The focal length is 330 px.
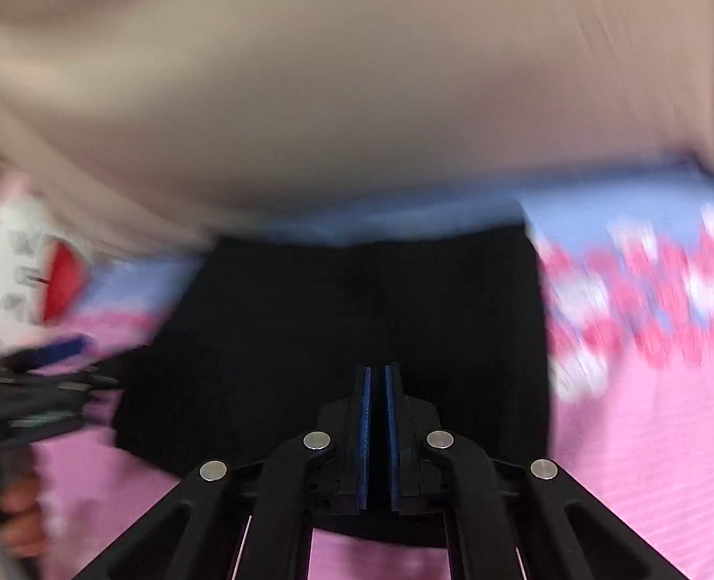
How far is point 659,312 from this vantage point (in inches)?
5.53

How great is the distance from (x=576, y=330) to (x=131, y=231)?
1.859 feet

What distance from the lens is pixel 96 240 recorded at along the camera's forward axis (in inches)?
19.95

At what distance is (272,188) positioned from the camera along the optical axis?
0.290m

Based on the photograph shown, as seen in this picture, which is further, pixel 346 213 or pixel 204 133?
pixel 346 213

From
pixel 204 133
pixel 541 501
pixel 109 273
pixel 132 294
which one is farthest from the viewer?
pixel 109 273

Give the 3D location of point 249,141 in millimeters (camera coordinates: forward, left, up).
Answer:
(225, 83, 113)

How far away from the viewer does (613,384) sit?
0.434 ft

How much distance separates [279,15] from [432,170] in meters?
0.168

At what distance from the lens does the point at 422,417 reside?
0.295ft

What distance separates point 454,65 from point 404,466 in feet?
0.643

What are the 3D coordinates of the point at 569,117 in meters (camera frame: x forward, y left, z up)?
(0.171, -0.146, 0.121)

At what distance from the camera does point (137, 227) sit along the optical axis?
41.3cm

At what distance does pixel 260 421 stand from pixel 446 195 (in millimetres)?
241

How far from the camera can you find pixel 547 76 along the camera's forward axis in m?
0.145

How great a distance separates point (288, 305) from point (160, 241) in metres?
0.366

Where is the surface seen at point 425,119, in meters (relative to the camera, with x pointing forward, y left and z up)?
(0.195, -0.044, 0.113)

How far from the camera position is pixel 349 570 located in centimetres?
12.0

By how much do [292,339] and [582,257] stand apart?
20.3 cm

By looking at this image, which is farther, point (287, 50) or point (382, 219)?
point (382, 219)

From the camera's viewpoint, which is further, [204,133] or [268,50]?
[204,133]

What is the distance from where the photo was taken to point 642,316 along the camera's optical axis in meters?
0.146

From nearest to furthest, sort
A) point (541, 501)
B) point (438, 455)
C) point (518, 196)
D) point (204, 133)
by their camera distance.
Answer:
point (541, 501) → point (438, 455) → point (204, 133) → point (518, 196)
